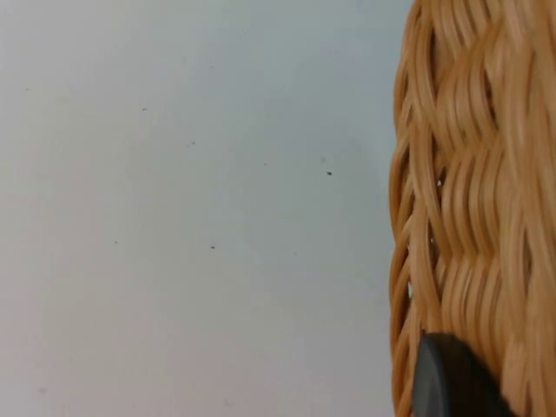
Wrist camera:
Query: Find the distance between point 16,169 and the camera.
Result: 275 mm.
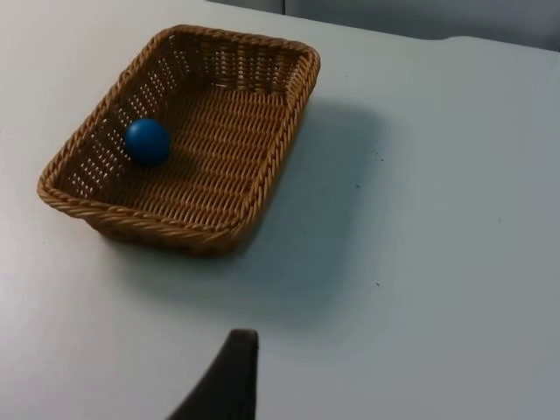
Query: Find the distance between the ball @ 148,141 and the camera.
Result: 508 mm.
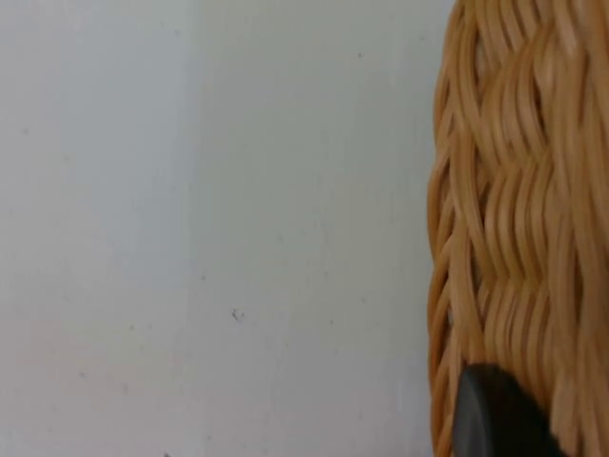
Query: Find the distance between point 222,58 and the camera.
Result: 141 mm.
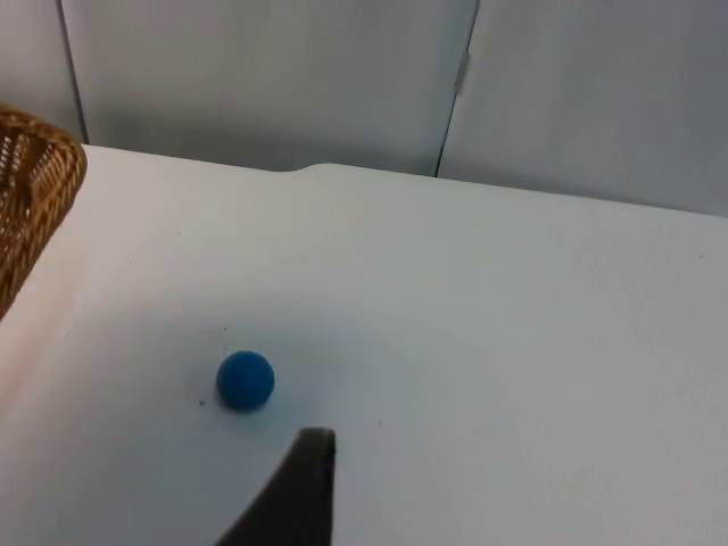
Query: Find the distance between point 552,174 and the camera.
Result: 817 mm.
